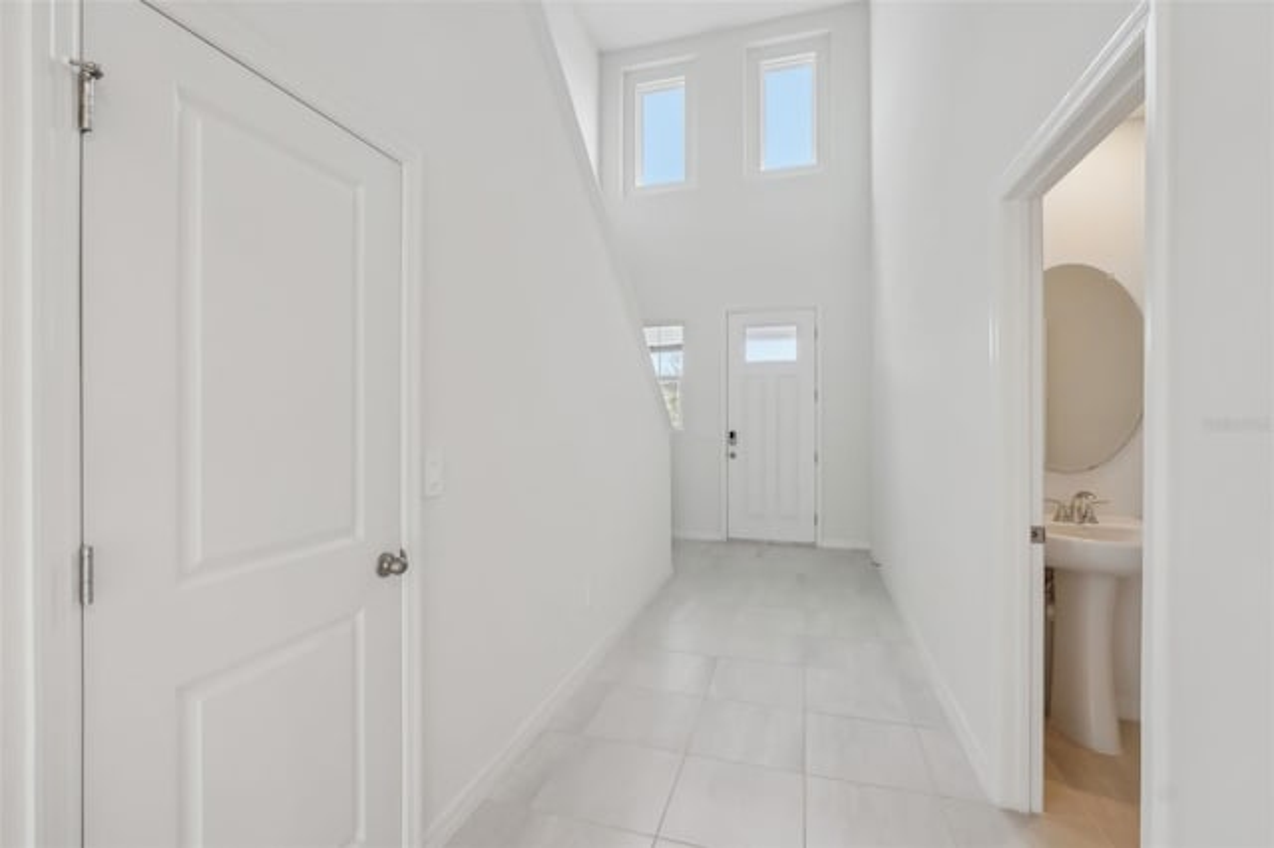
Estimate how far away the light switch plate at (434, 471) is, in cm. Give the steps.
Edge pixels: (433, 451), (433, 497)
True span ≈ 13.3 cm
Apparent span = 497 − 451 = 46 px
Focal length ≈ 560 px
Distance from the camera = focal length × true span ÷ apparent span = 560 × 13.3 ÷ 46 = 161.9 cm
